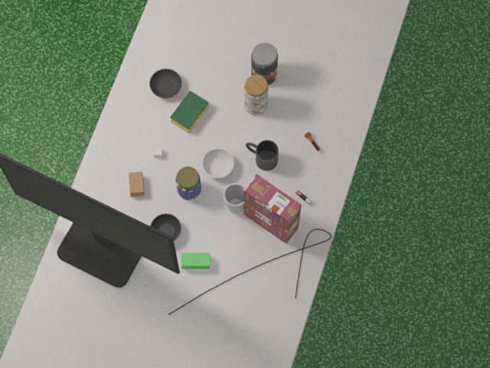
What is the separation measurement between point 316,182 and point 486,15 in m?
1.44

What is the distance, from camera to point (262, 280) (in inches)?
124.19

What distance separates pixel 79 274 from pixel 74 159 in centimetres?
104.0

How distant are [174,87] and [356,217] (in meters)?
1.01

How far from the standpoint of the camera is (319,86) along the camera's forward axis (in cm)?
335.7

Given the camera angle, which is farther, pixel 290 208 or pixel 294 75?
pixel 294 75

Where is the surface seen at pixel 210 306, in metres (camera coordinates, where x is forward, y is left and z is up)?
(3.129, 0.096, -0.336)

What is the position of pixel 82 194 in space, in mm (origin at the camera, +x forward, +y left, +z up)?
(2766, 396, -25)

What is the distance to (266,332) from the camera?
10.183 feet

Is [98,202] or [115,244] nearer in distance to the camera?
[98,202]

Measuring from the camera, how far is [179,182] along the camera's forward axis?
10.319 feet

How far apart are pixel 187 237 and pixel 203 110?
14.88 inches

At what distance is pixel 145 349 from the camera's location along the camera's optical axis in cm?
308.9

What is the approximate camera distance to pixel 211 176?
3.23 m

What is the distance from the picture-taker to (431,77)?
4.24 meters

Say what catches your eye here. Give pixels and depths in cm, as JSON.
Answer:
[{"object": "monitor", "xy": [102, 225], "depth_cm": 292.5}, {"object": "jar", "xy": [265, 61], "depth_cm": 322.9}]

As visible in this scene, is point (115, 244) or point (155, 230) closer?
point (155, 230)

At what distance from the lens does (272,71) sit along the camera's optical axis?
3.28m
